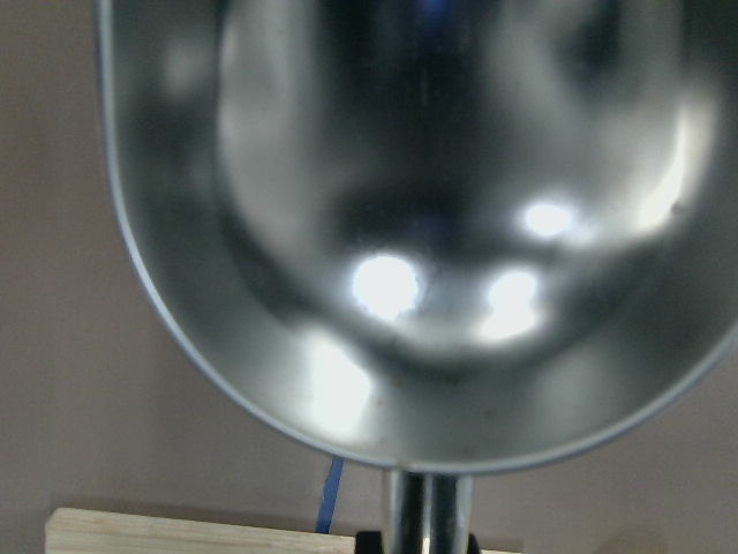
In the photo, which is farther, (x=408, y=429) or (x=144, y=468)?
(x=144, y=468)

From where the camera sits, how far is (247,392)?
0.327 ft

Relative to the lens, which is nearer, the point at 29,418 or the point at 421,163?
the point at 421,163

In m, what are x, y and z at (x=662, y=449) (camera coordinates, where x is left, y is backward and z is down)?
(-0.206, -0.376, 0.123)

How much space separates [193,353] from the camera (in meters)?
0.100

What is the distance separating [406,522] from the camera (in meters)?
0.100

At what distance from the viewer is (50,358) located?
327mm

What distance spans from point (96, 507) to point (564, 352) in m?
0.360

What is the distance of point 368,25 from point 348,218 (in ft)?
0.140

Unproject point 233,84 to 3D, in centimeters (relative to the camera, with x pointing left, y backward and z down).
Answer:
(3.1, -11.9, -4.3)

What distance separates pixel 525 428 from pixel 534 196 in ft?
0.174

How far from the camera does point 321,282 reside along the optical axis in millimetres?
122

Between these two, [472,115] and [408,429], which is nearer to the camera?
[408,429]

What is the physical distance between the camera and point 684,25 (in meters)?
0.115

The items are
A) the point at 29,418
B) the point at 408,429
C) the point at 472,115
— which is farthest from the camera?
the point at 29,418

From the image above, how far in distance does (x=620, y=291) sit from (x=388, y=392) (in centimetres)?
5.6

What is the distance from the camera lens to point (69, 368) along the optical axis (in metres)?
0.330

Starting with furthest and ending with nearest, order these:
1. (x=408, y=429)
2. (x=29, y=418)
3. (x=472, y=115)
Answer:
1. (x=29, y=418)
2. (x=472, y=115)
3. (x=408, y=429)

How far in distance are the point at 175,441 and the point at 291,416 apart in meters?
0.286

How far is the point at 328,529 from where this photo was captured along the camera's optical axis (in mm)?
373

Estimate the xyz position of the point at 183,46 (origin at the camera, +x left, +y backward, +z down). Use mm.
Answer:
(39, -112, -48)

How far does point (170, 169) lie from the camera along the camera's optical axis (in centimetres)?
11.3

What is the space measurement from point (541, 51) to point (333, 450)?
9.5cm
